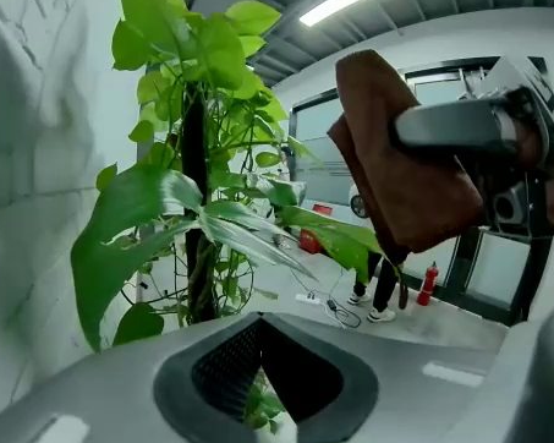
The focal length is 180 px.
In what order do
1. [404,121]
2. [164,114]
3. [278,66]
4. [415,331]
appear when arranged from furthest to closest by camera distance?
[278,66] > [415,331] > [164,114] > [404,121]

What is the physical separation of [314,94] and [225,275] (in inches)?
139.23

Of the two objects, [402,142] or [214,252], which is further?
[214,252]

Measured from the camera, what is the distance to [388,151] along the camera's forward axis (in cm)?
10.5

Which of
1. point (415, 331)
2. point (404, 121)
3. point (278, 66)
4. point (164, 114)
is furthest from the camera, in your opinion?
point (278, 66)

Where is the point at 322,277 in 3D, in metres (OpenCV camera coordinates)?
(0.571, 0.694, 2.242)

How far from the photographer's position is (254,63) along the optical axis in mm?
2941

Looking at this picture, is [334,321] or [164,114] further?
[334,321]

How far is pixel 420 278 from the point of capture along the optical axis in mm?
1965

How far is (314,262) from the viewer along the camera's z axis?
2671 millimetres

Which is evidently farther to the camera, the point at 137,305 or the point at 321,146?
the point at 321,146

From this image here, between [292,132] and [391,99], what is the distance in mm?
3827

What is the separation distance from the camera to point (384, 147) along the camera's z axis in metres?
0.105

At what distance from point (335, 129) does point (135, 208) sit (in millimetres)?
197

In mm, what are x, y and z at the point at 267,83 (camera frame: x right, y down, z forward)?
(-178, -3213, 3744)

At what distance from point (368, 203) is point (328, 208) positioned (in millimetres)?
2944

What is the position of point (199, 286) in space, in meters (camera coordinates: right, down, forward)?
(-0.221, 0.190, 0.489)

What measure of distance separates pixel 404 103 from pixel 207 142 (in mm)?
469

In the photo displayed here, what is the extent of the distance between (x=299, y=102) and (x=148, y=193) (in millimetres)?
3883

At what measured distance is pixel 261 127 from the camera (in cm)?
44.8

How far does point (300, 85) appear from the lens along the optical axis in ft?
10.473

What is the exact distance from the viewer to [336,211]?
2.929m

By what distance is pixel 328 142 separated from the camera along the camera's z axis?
2938 mm
